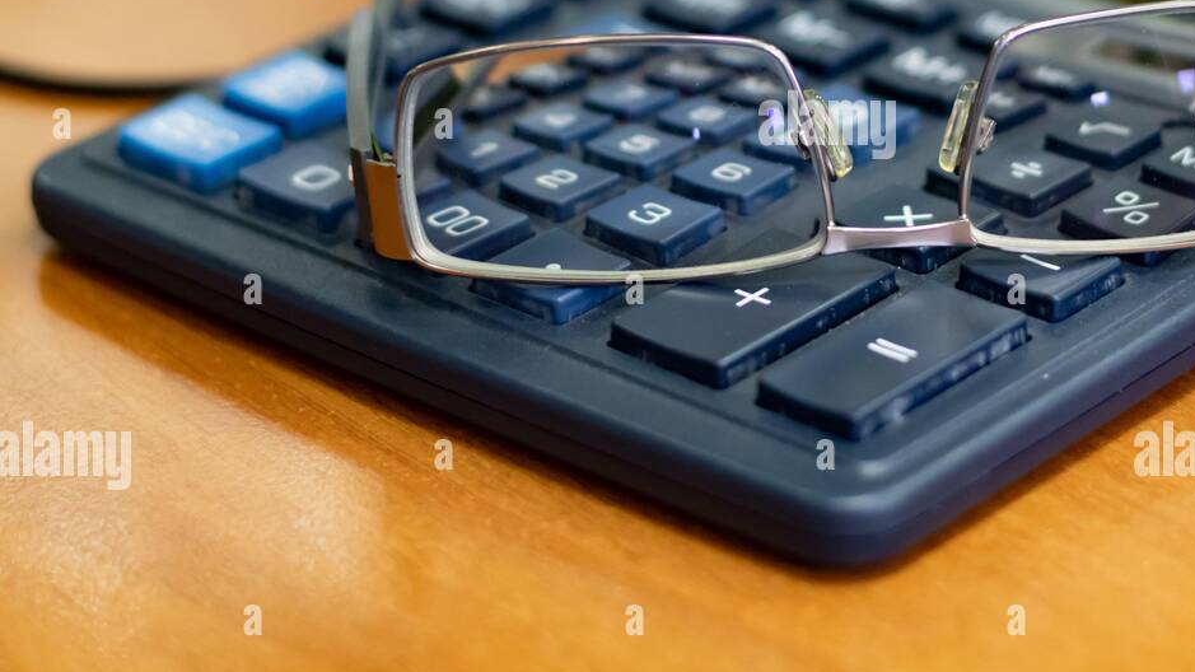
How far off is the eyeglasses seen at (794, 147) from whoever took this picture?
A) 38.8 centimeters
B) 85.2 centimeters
A
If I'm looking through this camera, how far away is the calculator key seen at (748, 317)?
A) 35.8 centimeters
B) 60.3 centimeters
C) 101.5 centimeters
A
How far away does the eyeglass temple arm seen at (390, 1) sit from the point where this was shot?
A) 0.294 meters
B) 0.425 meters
B
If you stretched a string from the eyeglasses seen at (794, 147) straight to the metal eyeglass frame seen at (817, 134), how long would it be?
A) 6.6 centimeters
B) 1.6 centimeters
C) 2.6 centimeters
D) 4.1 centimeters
B
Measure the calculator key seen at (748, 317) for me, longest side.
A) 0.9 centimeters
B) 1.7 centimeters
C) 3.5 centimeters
C
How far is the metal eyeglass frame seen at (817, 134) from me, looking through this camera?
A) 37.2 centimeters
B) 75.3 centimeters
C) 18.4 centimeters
A
